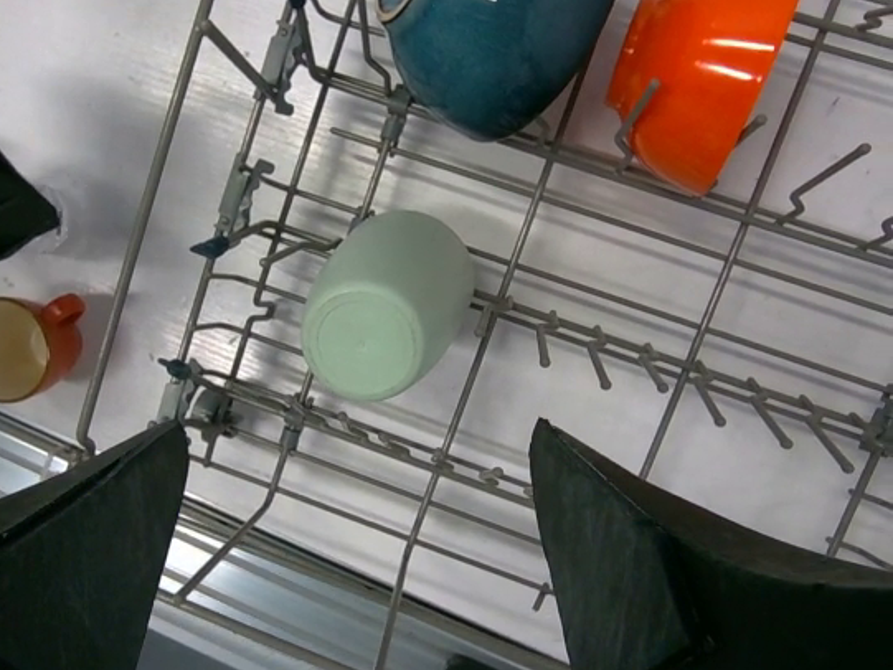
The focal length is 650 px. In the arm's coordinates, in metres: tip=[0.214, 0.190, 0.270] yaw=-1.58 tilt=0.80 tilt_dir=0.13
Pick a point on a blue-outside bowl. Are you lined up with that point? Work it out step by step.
Blue-outside bowl: at (499, 42)
Spot straight below the gripper: (410, 379)
Gap right in the image: about 0.035 m
Gap up in the image: about 0.136 m
Image right, in the arm's axes = (cos(yaw), sin(yaw)) = (cos(-1.58), sin(-1.58)) = (-0.009, -1.000)
Image up, in the arm's axes = (-sin(yaw), cos(yaw)) = (1.000, -0.009)
Move = gap right * image right + gap up * image up = 0.035 * (-0.009, -1.000) + 0.136 * (1.000, -0.009) = (0.136, -0.036) m
New position = tip + move = (0.214, 0.190) + (0.136, -0.036) = (0.350, 0.154) m
Distance to move = sqrt(0.136^2 + (-0.036)^2) = 0.141 m
Lined up (within 0.02 m)? 0.141 >= 0.02, so no
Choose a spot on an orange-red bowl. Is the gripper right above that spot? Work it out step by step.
Orange-red bowl: at (702, 66)
Spot straight below the gripper: (410, 379)
Gap right in the image: about 0.117 m
Gap up in the image: about 0.127 m
Image right, in the arm's axes = (cos(yaw), sin(yaw)) = (cos(-1.58), sin(-1.58)) = (-0.009, -1.000)
Image up, in the arm's axes = (-sin(yaw), cos(yaw)) = (1.000, -0.009)
Move = gap right * image right + gap up * image up = 0.117 * (-0.009, -1.000) + 0.127 * (1.000, -0.009) = (0.126, -0.118) m
New position = tip + move = (0.214, 0.190) + (0.126, -0.118) = (0.340, 0.072) m
Distance to move = sqrt(0.126^2 + (-0.118)^2) = 0.173 m
Lined up (within 0.02 m)? 0.173 >= 0.02, so no
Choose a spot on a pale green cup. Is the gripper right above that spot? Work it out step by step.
Pale green cup: at (387, 307)
Spot straight below the gripper: (410, 379)
Gap right in the image: about -0.008 m
Gap up in the image: about 0.029 m
Image right, in the arm's axes = (cos(yaw), sin(yaw)) = (cos(-1.58), sin(-1.58)) = (-0.009, -1.000)
Image up, in the arm's axes = (-sin(yaw), cos(yaw)) = (1.000, -0.009)
Move = gap right * image right + gap up * image up = -0.008 * (-0.009, -1.000) + 0.029 * (1.000, -0.009) = (0.029, 0.008) m
New position = tip + move = (0.214, 0.190) + (0.029, 0.008) = (0.243, 0.198) m
Distance to move = sqrt(0.029^2 + 0.008^2) = 0.030 m
Lined up (within 0.02 m)? 0.030 >= 0.02, so no
